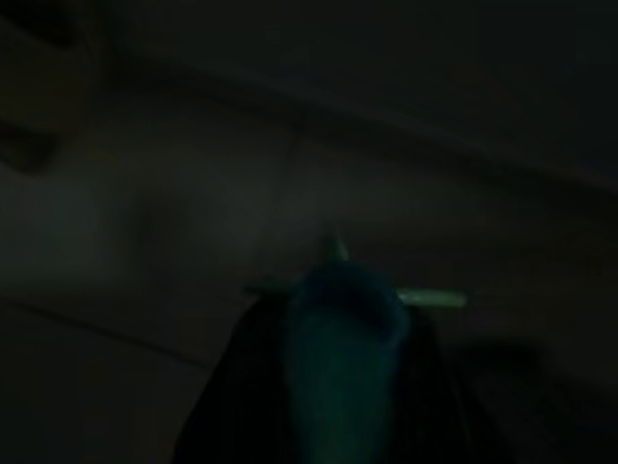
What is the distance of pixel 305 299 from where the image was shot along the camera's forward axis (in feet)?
0.27

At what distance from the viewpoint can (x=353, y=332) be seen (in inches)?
3.04

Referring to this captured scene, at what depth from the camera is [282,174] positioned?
0.65m

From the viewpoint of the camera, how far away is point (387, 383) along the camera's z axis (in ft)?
0.24

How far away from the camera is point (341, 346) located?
0.247ft

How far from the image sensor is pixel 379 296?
80 millimetres

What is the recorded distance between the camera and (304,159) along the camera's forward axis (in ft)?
2.13

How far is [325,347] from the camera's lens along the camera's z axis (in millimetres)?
75

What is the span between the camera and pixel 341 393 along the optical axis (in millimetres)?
71
